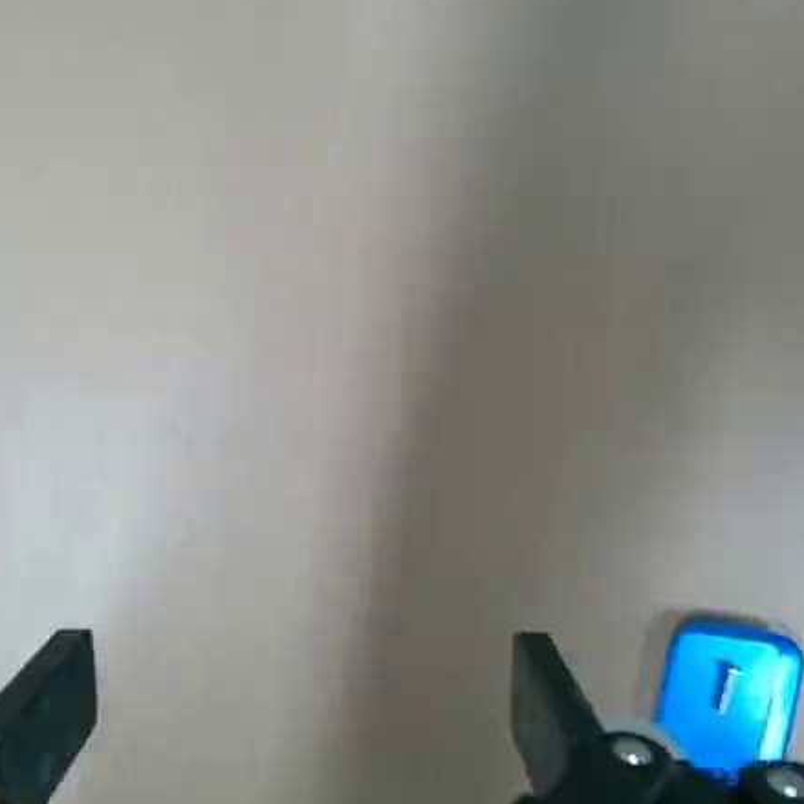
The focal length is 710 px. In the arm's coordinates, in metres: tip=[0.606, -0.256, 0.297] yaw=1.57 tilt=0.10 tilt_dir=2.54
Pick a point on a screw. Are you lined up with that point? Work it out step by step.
Screw: at (784, 781)
Where the gripper would land: (315, 469)
Gap right in the image ≈ 0.061 m
Gap up in the image ≈ 0.008 m, after correcting for the viewing angle (in raw pixels, the point is below the landing spot)
Image right, in the arm's axes = (cos(yaw), sin(yaw)) = (cos(1.57), sin(1.57)) = (0.001, 1.000)
Image up, in the arm's axes = (-sin(yaw), cos(yaw)) = (-1.000, 0.001)
Move = gap right × image right + gap up × image up = 0.061 × (0.001, 1.000) + 0.008 × (-1.000, 0.001) = (-0.008, 0.061) m
Target = tip + move = (0.606, -0.256) + (-0.008, 0.061) = (0.598, -0.195) m
Distance to move = √((-0.008)² + 0.061²) = 0.062 m
Lined up (within 0.02 m)? 0.062 ≥ 0.02, so no
